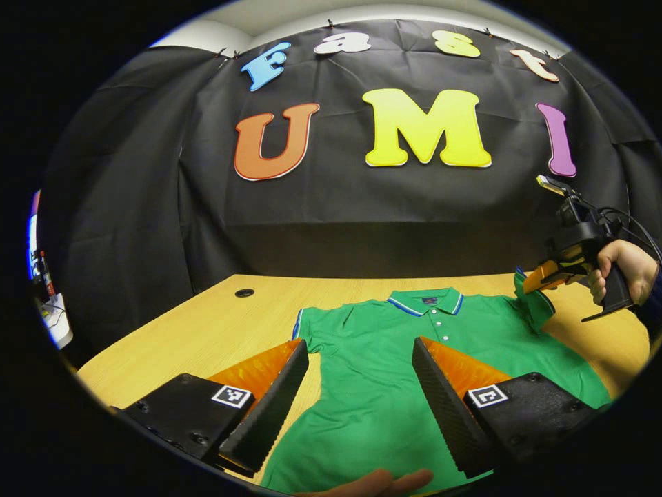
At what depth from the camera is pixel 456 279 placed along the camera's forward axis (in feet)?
1.675

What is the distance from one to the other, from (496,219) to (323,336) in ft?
1.730

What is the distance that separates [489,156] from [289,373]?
2.127 ft

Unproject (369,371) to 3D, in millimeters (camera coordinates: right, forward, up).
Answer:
(42, 232, -172)

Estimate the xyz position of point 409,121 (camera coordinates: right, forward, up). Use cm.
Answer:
(19.8, 48.7, 40.4)

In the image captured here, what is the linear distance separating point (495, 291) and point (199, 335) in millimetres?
637

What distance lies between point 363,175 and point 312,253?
279mm

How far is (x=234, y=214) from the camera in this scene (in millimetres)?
659

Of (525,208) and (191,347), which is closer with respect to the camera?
(191,347)

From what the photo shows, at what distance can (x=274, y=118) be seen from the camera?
0.602 metres

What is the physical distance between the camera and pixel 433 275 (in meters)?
0.550

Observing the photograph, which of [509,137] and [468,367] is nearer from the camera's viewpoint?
[468,367]

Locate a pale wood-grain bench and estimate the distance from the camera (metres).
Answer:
[215,331], 0.342 metres

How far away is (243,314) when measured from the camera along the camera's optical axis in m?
0.412

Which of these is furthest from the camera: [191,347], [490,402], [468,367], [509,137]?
[509,137]

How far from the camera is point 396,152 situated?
515mm

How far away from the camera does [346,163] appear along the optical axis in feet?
1.832

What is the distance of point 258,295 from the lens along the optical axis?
19.90 inches
